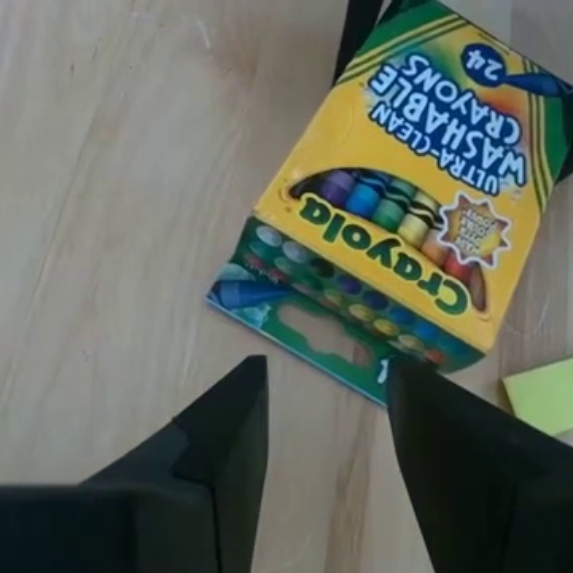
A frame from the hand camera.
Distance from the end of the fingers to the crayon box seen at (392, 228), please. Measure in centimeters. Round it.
Around 5 cm
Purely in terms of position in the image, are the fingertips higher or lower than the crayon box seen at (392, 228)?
Lower
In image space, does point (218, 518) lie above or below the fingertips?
Below
